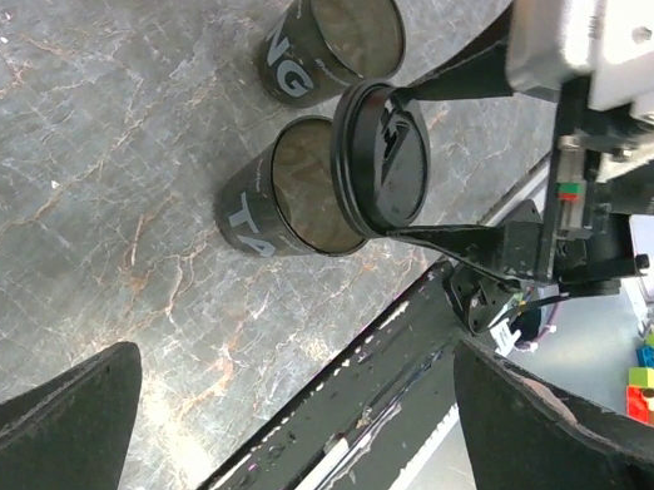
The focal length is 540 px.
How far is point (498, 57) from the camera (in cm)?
24.9
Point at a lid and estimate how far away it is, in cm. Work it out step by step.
Position in the image: (380, 154)
Opposite edges: (380, 82), (380, 236)
Span in the image = 236 - 82 = 154 px
Actual span ≈ 8.2 cm
Distance = focal length · actual span / span in the image = 540 · 8.2 / 154 = 28.8 cm
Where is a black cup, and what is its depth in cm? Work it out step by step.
Position in the image: (350, 14)
Opposite edges: (257, 64), (398, 10)
Span in the image = √((398 - 257)² + (64 - 10)²) = 151 px
Actual span ≈ 11.2 cm
Distance = focal length · actual span / span in the image = 540 · 11.2 / 151 = 40.1 cm
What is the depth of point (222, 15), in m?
0.42
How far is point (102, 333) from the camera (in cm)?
33.4
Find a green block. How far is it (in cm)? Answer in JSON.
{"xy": [642, 375], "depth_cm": 74.5}
